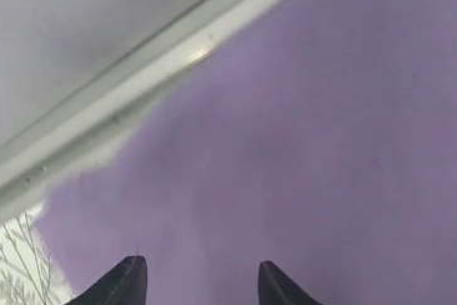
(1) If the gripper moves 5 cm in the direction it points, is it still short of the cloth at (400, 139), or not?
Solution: no
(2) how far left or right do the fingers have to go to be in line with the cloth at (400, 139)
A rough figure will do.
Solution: right 6 cm
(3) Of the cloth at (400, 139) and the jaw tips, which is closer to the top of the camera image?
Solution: the cloth at (400, 139)
